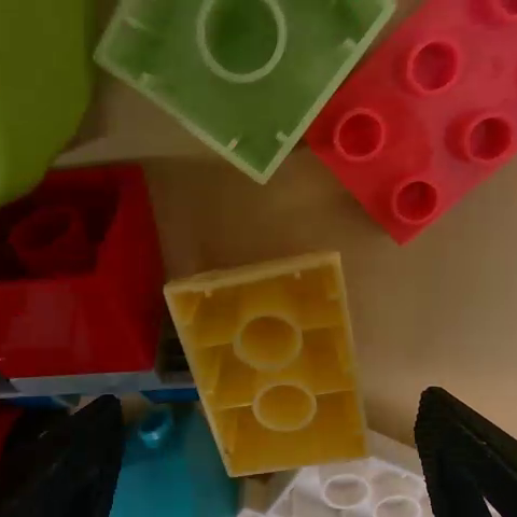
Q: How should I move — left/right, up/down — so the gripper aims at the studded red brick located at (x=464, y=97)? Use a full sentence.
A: Centering the claw on the studded red brick located at (x=464, y=97) means moving it 3.5 centimetres right and 6.6 centimetres up.
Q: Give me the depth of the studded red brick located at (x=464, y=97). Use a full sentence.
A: The photo places the studded red brick located at (x=464, y=97) at a depth of 7.5 centimetres.
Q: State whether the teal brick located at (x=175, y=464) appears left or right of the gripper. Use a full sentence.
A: Relative to my fingers, the teal brick located at (x=175, y=464) is on my left.
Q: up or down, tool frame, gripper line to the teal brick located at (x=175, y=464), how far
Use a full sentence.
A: In the wrist view, the vertical jog that puts the tool tip in line with the teal brick located at (x=175, y=464) is 1.7 centimetres down.
